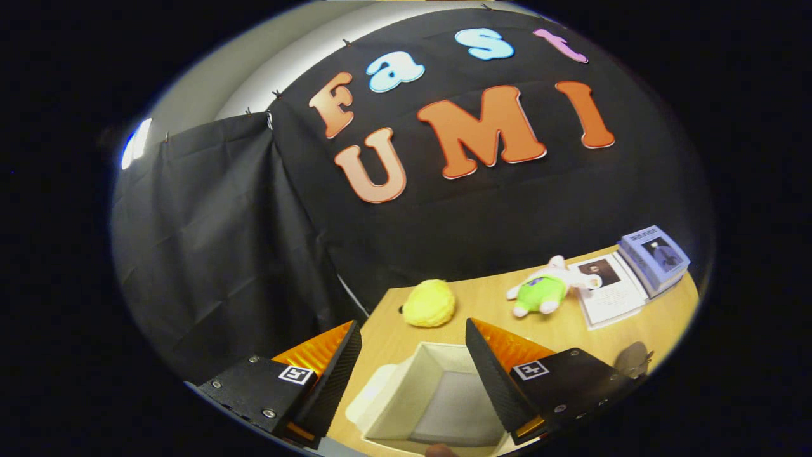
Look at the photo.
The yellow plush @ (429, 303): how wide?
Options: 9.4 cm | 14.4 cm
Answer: 14.4 cm
